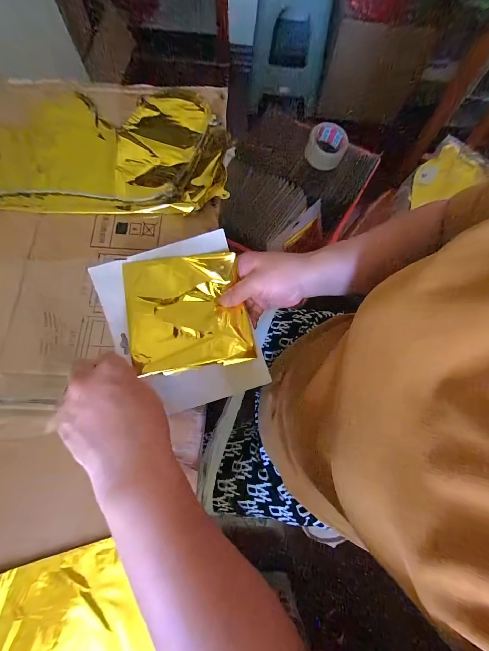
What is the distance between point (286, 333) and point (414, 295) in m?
0.326

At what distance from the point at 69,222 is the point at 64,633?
1.530ft

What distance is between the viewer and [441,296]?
0.172 meters

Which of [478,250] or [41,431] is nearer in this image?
[478,250]

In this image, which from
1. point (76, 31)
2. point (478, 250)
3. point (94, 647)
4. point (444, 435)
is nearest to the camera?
point (444, 435)

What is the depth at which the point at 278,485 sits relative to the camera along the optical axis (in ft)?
1.323

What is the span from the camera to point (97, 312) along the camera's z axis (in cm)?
32.5

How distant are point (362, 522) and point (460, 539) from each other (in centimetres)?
5.9

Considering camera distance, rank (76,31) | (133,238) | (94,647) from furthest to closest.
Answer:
1. (76,31)
2. (133,238)
3. (94,647)

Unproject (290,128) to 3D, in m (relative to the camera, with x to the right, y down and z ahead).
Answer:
(0.116, -0.493, 0.695)

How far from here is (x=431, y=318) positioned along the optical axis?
173 millimetres

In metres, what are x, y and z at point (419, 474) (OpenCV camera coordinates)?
(0.098, 0.084, 0.137)

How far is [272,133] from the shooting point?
2.298 feet

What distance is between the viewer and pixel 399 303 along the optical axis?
196 millimetres

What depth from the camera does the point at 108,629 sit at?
8.88 inches

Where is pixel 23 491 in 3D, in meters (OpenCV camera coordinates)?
(-0.234, 0.177, 0.255)

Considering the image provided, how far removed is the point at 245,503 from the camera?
16.75 inches

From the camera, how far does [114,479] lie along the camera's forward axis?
0.158 m

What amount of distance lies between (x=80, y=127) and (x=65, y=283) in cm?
41.8

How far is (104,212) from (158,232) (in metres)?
0.077

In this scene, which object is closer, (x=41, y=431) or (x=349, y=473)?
(x=349, y=473)

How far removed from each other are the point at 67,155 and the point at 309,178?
59.5cm
